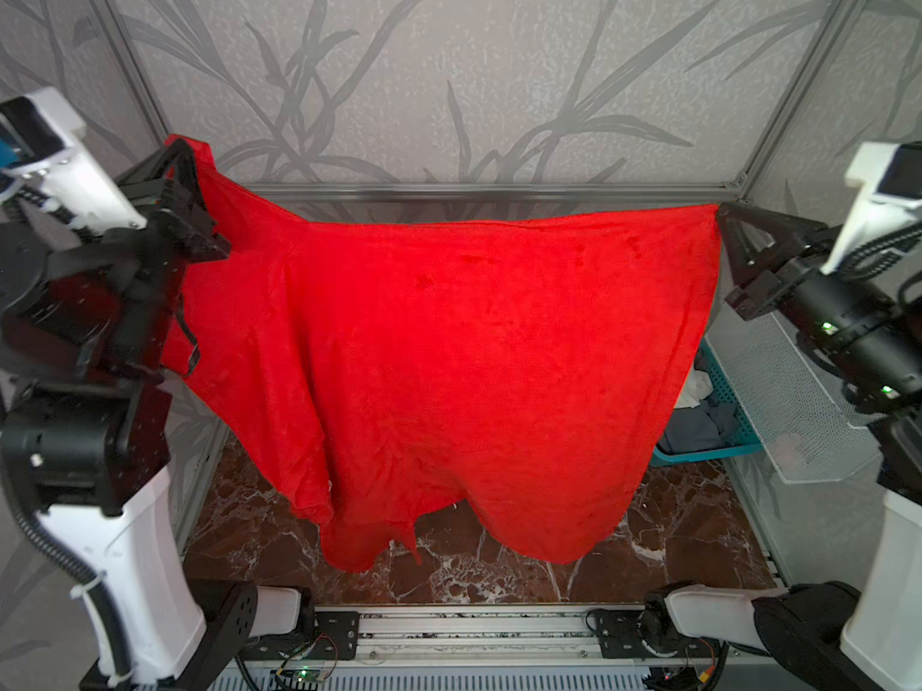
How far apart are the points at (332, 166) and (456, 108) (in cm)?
28.8
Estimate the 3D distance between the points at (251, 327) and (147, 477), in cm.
17.3
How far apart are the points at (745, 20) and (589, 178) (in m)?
0.347
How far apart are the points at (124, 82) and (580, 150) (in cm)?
87.3
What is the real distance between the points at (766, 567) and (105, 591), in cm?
101.4
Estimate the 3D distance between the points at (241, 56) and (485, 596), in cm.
106.4
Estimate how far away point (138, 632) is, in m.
0.337
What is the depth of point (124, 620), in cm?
32.9
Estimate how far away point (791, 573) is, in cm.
86.4
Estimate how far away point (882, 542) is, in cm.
34.7
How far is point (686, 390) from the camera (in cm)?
95.8
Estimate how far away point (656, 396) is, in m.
0.480
